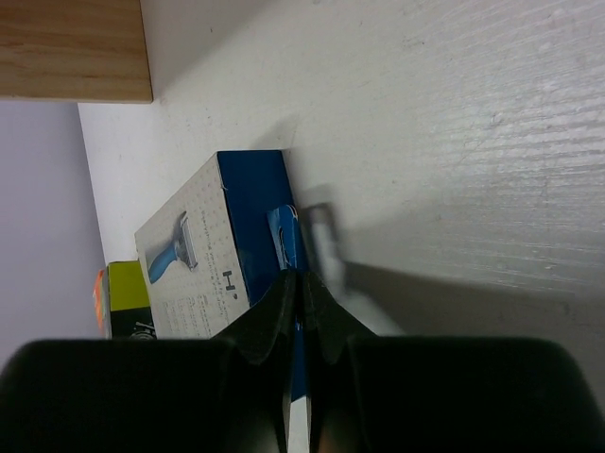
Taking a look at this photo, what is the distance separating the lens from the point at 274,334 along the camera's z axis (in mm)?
82

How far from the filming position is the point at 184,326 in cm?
22.8

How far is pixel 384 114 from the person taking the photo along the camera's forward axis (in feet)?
0.420

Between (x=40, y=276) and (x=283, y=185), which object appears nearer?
(x=283, y=185)

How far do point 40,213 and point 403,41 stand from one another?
2.526ft

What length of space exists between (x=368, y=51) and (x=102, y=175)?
22.47 inches

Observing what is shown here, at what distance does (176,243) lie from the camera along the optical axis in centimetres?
21.6

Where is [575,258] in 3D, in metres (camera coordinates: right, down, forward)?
(0.066, 0.008, 0.089)

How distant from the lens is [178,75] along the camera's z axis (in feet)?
0.892

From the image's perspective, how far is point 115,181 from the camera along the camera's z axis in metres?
0.514

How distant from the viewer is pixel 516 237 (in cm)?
9.9

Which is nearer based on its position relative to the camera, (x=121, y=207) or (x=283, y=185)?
(x=283, y=185)

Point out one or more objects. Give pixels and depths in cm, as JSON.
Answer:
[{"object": "flat blue-and-white cardboard razor box", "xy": [203, 256], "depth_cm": 18.5}]

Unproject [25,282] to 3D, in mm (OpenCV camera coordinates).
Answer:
(-505, 106, 675)

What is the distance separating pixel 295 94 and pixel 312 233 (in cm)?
6.3

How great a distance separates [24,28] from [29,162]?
50.2 cm

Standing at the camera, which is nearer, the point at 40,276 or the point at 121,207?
the point at 121,207

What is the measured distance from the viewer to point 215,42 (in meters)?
0.218
